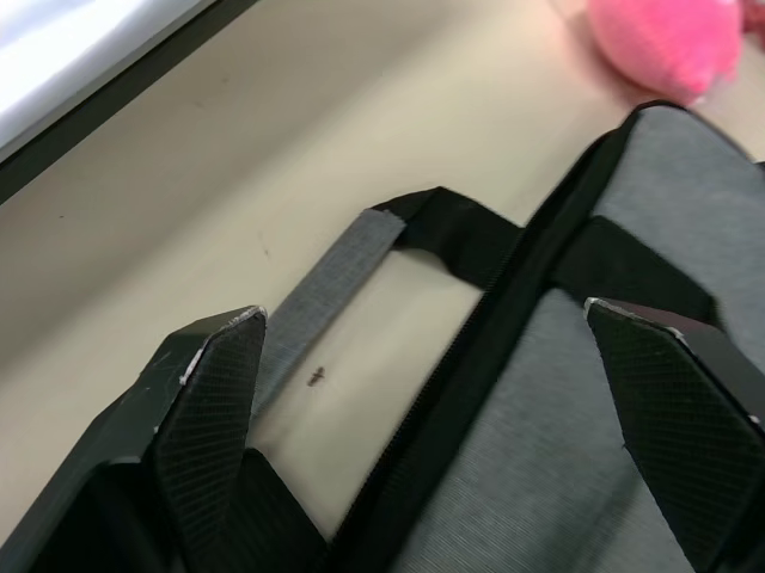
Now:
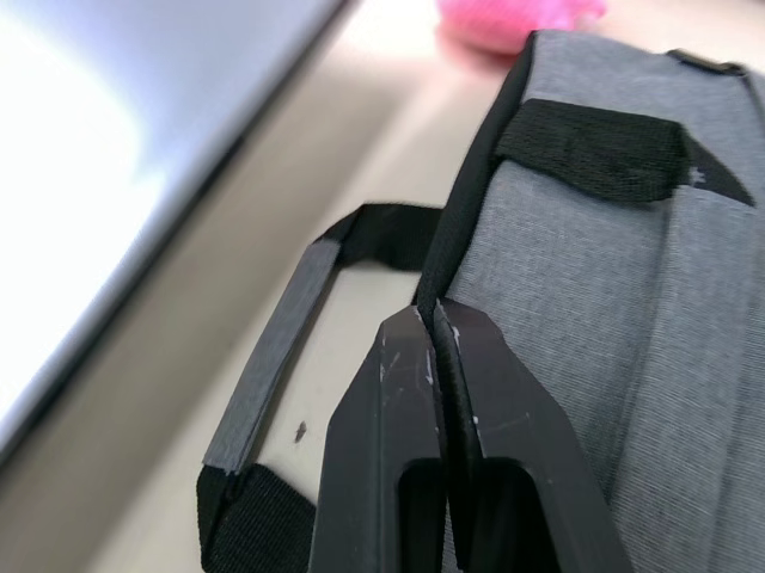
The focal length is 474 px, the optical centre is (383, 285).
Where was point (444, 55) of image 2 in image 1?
[568, 52]
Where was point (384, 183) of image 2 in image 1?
[475, 154]
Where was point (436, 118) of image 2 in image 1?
[543, 112]
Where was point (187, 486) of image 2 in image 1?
hidden
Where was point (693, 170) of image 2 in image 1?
out of view
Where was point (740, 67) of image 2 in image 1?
out of view
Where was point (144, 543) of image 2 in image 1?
hidden
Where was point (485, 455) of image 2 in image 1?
on the gripper
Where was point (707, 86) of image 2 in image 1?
out of view
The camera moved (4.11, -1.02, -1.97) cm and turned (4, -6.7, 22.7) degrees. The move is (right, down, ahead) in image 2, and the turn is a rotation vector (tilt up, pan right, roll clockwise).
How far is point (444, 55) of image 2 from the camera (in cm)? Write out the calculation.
Match in image 1: (568, 52)
Lens distortion: small
With the camera's turn undone = (568, 52) rotated by (-4, 6.7, -22.7) degrees = (525, 19)
Parallax in x = 525 - 444 = 81 px
Pixels from centre = 525 - 383 = 142 px
Depth = (focal length * move right - pixels from centre * move ahead) / parallax = (474 * 4.11 - 142 * (-1.97)) / 81 = (1948.14 - (-279.74)) / 81 = 2227.88 / 81 = 27.5 cm
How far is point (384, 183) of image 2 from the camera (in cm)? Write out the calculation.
Match in image 1: (475, 154)
Lens distortion: small
With the camera's turn undone = (475, 154) rotated by (-4, 6.7, -22.7) degrees = (478, 150)
Parallax in x = 478 - 384 = 94 px
Pixels from centre = 478 - 383 = 95 px
Depth = (focal length * move right - pixels from centre * move ahead) / parallax = (474 * 4.11 - 95 * (-1.97)) / 94 = (1948.14 - (-187.15)) / 94 = 2135.29 / 94 = 22.7 cm
